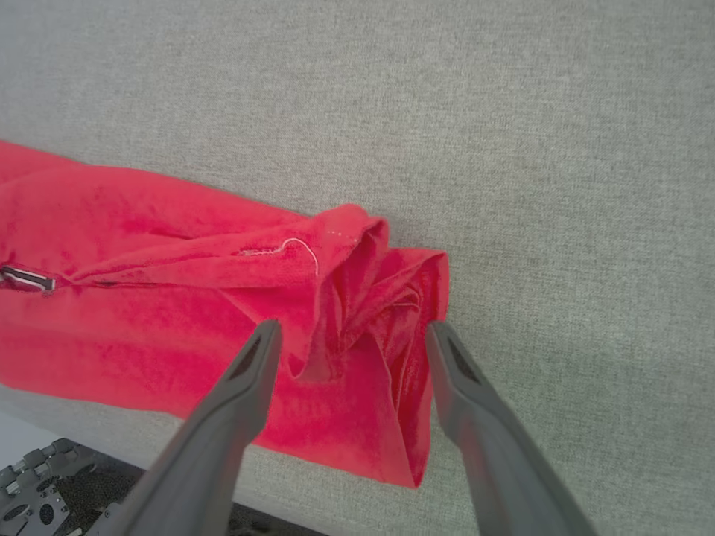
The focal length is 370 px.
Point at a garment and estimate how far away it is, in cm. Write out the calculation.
Position in the image: (134, 298)
Endpoints: (131, 408), (182, 180)
Size in the image = √((182 - 131)² + (408 - 180)²) = 234 px
Real size ≈ 12.2 cm
Depth = focal length · real size / size in the image = 370 · 12.2 / 234 = 19.3 cm
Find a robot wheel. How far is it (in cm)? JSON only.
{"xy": [21, 491], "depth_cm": 40.3}
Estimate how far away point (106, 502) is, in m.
0.421
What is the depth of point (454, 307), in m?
0.163
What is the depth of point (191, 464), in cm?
6.3
